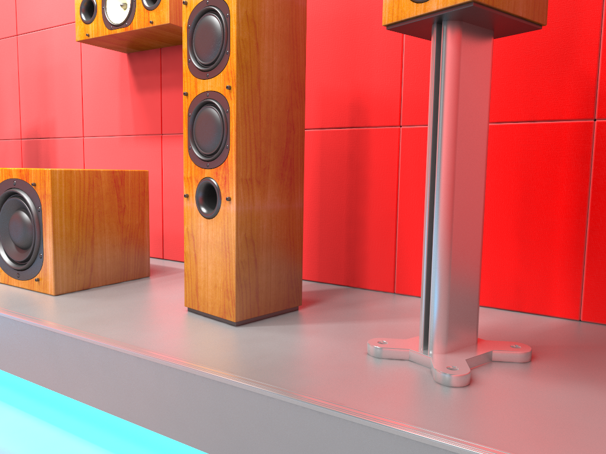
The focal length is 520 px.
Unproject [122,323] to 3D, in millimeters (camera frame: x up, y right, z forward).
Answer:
(-228, -427, 1243)

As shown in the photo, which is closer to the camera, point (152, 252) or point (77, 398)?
point (77, 398)

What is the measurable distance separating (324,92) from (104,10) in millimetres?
851

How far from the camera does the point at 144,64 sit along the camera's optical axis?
2.09 meters

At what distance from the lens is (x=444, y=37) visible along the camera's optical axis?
3.08 feet

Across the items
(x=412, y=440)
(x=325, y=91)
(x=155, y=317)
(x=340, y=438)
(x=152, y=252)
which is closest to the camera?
(x=412, y=440)

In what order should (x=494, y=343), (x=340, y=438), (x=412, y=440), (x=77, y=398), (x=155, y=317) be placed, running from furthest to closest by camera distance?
(x=155, y=317)
(x=77, y=398)
(x=494, y=343)
(x=340, y=438)
(x=412, y=440)

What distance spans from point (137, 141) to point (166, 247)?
0.46 m

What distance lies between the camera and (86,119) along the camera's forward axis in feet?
7.61

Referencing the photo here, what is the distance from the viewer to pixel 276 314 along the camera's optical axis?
133cm

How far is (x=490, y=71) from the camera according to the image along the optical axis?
1.00m

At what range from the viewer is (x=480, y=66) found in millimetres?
983

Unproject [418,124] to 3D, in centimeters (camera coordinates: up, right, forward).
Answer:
(29, 33, 151)

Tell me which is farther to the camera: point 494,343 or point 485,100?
point 494,343

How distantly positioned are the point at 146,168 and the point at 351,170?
3.06ft

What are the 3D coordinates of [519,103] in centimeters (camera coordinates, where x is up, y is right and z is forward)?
(32, 56, 136)

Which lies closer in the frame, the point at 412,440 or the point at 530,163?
the point at 412,440

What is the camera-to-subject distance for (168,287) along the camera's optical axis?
163 centimetres

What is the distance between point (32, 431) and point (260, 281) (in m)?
0.63

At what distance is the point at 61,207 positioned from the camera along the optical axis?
1.49m

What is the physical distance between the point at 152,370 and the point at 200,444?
0.55 ft

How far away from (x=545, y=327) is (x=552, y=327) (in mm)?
16

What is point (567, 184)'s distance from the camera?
1312mm
